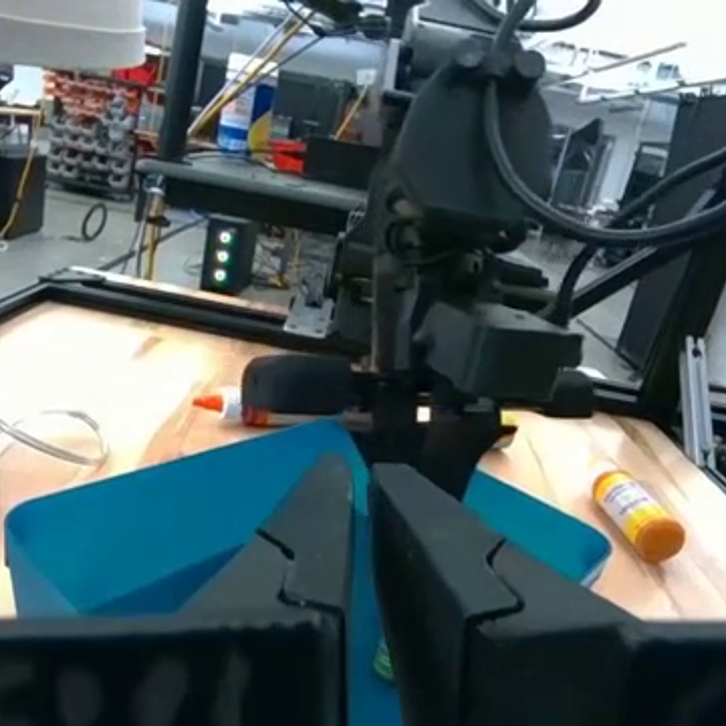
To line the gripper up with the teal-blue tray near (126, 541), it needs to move 10.3 cm to the left.
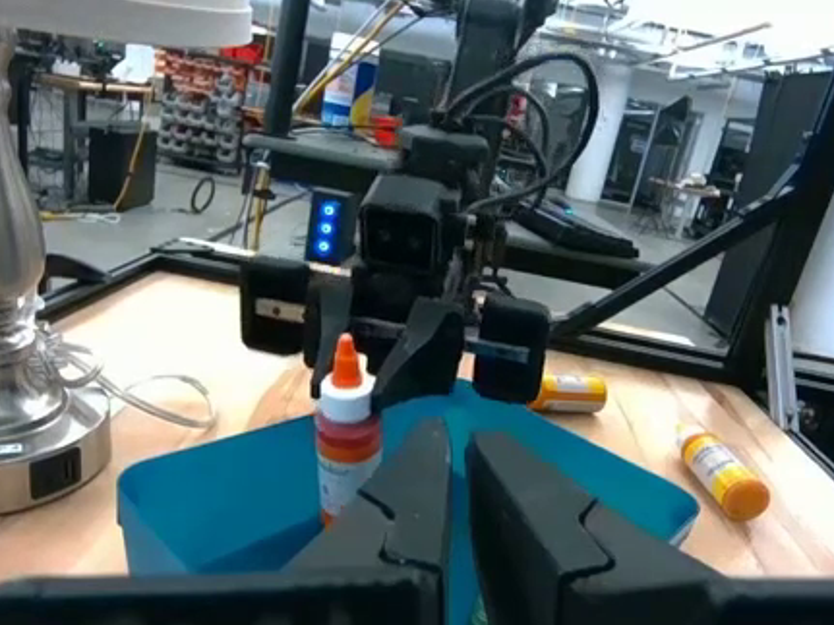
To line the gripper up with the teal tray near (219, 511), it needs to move 11.4 cm to the left.
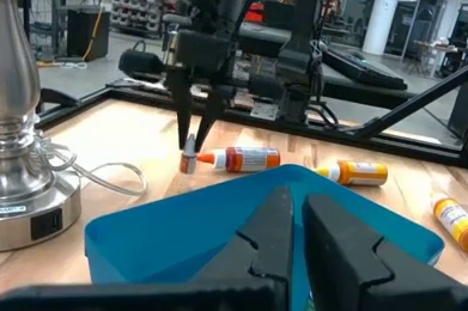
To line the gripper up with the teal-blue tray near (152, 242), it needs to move 10.8 cm to the left.
